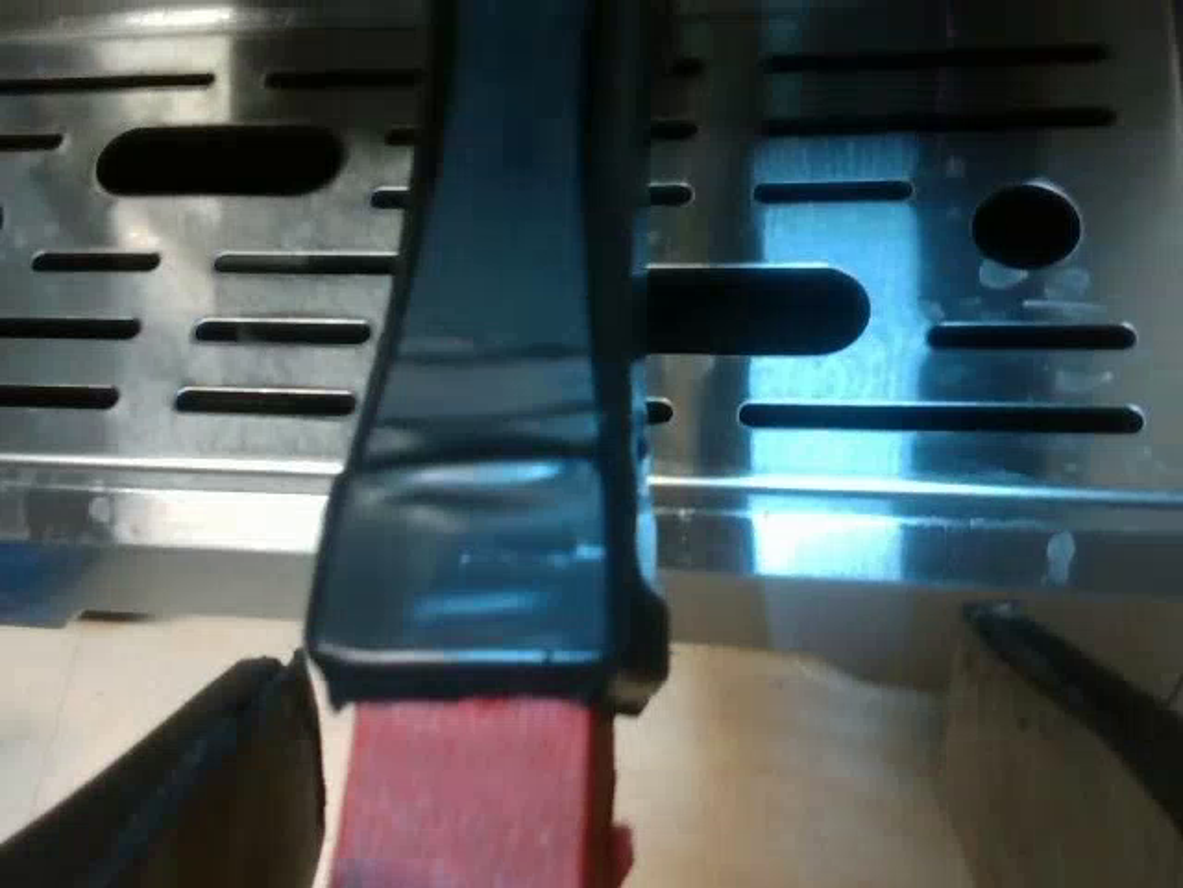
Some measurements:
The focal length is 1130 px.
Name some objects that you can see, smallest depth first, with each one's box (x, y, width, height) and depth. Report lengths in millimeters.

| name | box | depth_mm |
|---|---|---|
| red block | [333, 699, 295, 189] | 85 |
| black portafilter handle | [307, 0, 360, 710] | 93 |
| metal drip tray | [0, 0, 1183, 622] | 203 |

